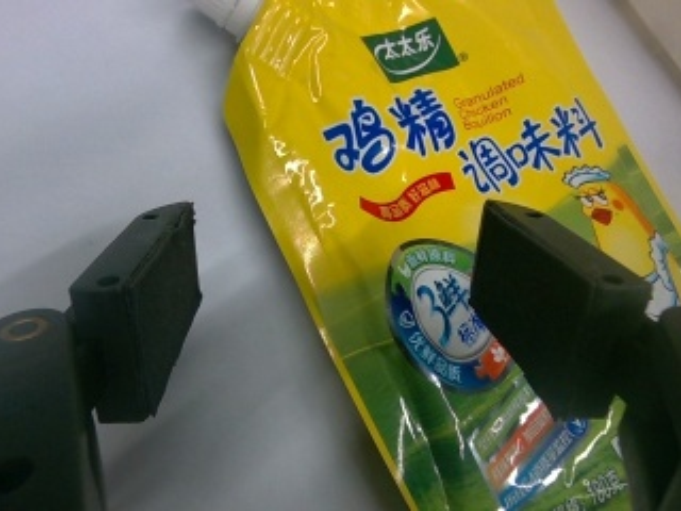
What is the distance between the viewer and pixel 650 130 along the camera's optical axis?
0.21 meters

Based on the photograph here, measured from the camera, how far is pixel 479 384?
0.12 meters

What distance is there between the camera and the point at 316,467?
0.12 m

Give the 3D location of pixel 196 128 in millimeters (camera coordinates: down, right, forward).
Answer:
(-36, -41, 127)

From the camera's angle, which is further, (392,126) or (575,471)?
(392,126)

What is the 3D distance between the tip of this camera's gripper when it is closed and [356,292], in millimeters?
18

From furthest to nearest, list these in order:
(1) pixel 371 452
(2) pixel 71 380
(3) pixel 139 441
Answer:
1. (1) pixel 371 452
2. (3) pixel 139 441
3. (2) pixel 71 380

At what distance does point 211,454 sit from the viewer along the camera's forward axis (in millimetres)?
106

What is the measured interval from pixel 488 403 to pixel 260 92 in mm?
100

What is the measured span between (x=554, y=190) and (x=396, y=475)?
0.341 ft

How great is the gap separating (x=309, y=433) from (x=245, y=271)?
4.5 centimetres

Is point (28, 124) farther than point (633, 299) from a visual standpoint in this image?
Yes

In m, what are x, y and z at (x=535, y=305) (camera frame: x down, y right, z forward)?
(0.009, 0.036, 0.088)

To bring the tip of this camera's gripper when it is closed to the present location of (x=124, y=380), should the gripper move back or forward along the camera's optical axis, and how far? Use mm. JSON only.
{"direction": "back", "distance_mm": 37}

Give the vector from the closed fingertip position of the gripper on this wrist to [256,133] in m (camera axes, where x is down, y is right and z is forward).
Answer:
(-0.028, -0.019, 0.015)

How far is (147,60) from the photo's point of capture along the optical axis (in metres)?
0.13

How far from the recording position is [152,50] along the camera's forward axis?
0.13 m

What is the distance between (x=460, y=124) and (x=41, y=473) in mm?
144

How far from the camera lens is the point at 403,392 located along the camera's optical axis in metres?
0.11

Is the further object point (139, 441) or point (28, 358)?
point (139, 441)

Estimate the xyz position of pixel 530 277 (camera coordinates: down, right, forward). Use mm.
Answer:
(4, 35, 89)

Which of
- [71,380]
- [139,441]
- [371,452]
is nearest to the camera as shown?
[71,380]

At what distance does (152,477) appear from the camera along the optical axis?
0.10 meters

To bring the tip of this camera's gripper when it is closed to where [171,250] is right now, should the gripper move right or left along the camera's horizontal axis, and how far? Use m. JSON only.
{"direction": "left", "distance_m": 0.029}

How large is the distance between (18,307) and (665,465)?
0.398ft

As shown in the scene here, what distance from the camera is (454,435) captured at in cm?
11.1

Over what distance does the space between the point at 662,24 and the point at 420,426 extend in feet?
0.71
